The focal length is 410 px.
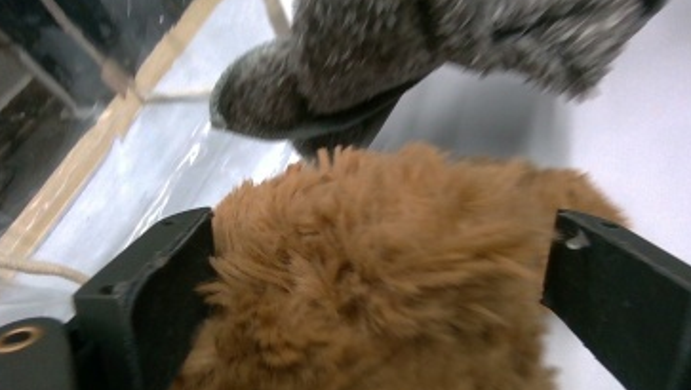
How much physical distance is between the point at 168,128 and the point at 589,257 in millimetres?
365

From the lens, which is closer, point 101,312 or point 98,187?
point 101,312

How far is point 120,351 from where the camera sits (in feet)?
0.201

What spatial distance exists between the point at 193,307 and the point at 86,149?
14.33 inches

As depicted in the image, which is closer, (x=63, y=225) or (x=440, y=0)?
(x=440, y=0)

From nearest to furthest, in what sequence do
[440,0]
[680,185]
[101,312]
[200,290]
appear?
[101,312] < [200,290] < [440,0] < [680,185]

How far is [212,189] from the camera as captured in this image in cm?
30.7

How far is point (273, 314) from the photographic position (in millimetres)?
89

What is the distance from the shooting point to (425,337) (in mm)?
89

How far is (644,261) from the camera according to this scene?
7.0 centimetres

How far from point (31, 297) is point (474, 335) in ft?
1.105

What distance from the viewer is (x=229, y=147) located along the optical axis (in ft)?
1.081

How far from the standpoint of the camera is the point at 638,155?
221 mm

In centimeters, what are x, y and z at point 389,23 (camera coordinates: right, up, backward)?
(1.4, 5.5, -13.4)

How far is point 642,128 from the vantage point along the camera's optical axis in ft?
0.754

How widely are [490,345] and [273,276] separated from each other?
0.051 m

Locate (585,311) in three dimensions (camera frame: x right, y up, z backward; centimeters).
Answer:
(4.9, -2.4, -8.4)

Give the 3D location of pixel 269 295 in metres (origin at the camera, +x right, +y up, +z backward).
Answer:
(-0.017, -0.022, -0.091)

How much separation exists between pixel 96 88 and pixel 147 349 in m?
0.383

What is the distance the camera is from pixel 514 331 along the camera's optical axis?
94mm

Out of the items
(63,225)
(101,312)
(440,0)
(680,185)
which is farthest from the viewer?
(63,225)

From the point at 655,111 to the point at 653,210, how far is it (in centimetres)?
6.8

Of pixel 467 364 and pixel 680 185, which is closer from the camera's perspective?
pixel 467 364
